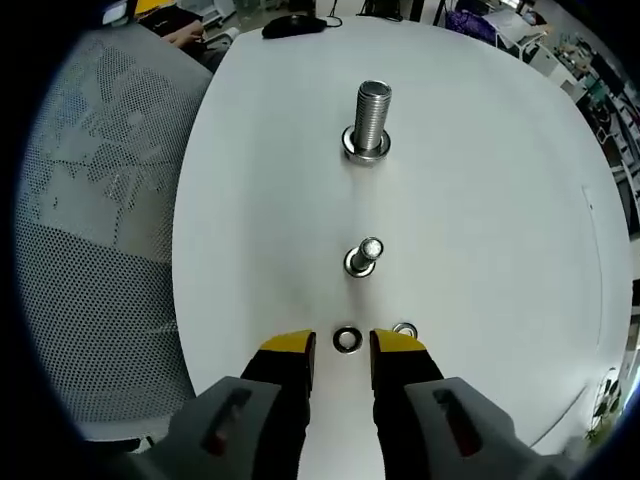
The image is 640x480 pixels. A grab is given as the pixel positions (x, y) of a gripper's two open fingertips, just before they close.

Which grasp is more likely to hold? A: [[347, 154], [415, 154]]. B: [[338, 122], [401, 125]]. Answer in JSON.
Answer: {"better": "B", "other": "misses"}

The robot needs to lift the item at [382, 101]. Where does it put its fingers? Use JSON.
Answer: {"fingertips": [[339, 118], [400, 129]]}

